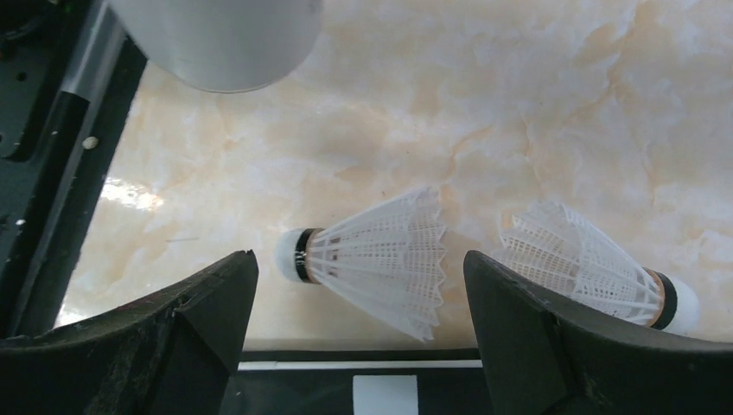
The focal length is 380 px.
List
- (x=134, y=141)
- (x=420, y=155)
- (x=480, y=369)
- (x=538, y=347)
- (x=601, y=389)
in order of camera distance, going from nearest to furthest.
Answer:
1. (x=601, y=389)
2. (x=538, y=347)
3. (x=480, y=369)
4. (x=420, y=155)
5. (x=134, y=141)

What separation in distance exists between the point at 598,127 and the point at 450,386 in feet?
0.473

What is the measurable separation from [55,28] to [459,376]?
30.2 centimetres

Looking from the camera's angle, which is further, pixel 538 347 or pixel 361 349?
pixel 361 349

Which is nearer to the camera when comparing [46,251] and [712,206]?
[712,206]

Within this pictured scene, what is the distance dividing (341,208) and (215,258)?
0.240 ft

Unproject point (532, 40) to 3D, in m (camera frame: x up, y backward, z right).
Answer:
(0.090, -0.196, 0.087)

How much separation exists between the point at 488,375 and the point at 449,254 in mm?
72

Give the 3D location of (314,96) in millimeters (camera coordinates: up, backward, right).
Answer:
(63, -208, -29)

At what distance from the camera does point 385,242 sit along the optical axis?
0.158 meters

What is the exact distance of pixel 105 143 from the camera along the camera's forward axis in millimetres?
227

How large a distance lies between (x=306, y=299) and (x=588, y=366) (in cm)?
14.4

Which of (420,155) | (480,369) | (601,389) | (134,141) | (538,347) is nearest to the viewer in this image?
(601,389)

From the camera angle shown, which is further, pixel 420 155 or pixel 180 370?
pixel 420 155

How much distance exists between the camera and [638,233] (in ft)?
0.573

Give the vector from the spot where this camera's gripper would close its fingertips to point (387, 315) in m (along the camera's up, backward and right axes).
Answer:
(-0.024, -0.011, 0.013)

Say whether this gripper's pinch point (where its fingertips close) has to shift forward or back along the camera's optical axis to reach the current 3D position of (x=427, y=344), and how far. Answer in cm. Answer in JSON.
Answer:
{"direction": "forward", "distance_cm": 2.9}

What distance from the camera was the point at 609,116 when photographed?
0.606 ft

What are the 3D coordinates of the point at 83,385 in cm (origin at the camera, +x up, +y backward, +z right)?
(-2.8, -5.9, -4.5)

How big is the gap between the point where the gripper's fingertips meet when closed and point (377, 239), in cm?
1.4

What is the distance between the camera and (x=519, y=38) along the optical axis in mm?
197

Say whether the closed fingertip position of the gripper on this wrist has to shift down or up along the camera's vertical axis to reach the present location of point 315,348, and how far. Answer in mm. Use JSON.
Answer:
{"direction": "down", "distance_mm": 48}

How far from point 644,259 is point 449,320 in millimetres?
95

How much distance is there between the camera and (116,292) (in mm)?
206

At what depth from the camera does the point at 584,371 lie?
2.68 inches

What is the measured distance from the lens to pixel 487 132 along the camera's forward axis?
19.2cm

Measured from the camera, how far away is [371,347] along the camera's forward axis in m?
0.182
